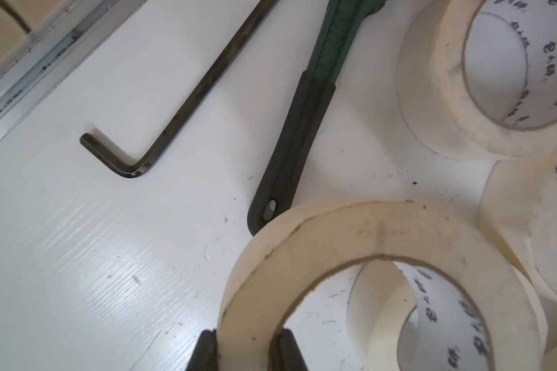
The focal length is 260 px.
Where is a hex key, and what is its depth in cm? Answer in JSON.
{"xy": [126, 170], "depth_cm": 17.5}
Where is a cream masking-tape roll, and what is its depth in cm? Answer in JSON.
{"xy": [507, 75], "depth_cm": 18.6}
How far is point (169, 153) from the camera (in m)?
0.18
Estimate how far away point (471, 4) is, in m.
0.14
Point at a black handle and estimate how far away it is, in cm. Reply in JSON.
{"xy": [275, 194], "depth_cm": 17.5}
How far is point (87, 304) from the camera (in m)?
0.19
